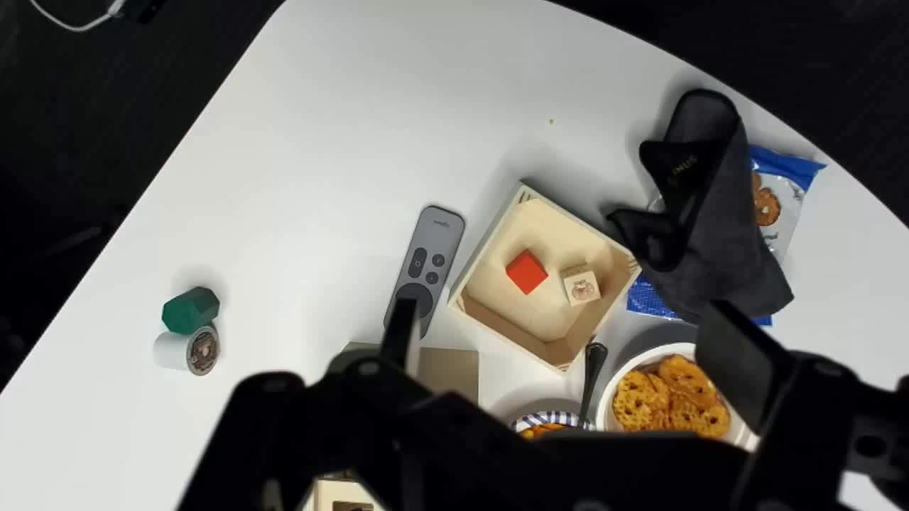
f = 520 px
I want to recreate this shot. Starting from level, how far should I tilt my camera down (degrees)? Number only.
77
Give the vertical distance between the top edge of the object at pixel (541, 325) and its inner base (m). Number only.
0.034
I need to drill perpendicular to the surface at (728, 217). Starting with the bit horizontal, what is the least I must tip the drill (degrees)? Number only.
81
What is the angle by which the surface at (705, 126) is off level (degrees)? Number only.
14
